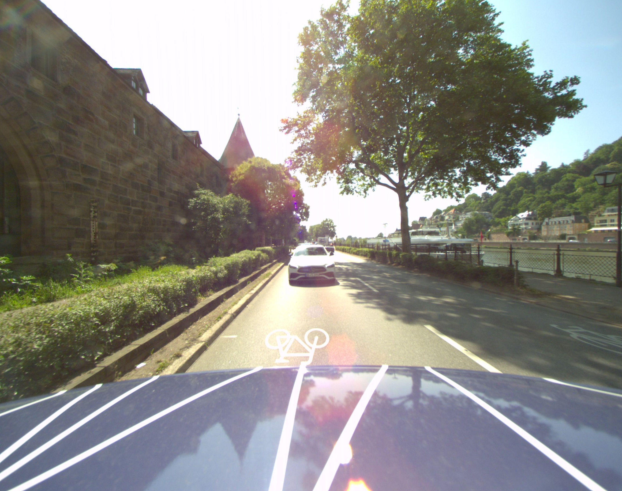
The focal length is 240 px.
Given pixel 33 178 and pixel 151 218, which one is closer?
pixel 33 178

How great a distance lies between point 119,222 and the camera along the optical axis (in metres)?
11.0

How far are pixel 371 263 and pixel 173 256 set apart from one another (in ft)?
45.7

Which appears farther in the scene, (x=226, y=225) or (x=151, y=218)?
(x=226, y=225)

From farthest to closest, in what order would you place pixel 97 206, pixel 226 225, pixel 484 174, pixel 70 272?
pixel 484 174
pixel 226 225
pixel 97 206
pixel 70 272

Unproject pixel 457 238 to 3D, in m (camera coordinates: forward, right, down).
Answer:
(38.34, 22.52, -1.04)

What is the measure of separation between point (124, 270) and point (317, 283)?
27.5ft

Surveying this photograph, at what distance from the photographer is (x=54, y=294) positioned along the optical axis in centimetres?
568

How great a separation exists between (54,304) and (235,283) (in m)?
4.17

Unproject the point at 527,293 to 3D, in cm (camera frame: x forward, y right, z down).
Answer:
(744, 637, 142)

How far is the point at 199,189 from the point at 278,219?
766 centimetres

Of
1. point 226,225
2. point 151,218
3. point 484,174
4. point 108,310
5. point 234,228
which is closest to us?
point 108,310

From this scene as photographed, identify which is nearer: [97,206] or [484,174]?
[97,206]

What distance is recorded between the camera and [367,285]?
30.1 ft

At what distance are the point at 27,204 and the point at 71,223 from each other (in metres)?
1.29

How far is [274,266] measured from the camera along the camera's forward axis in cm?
1507

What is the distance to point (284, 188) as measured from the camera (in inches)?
973

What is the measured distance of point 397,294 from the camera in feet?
26.0

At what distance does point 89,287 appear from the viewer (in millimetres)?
7924

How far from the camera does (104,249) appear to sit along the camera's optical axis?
10151 mm

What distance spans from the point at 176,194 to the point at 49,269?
9.29 meters

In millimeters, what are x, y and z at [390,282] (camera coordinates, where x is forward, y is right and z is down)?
(10183, 3270, 1523)

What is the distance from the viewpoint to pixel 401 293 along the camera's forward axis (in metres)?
8.01
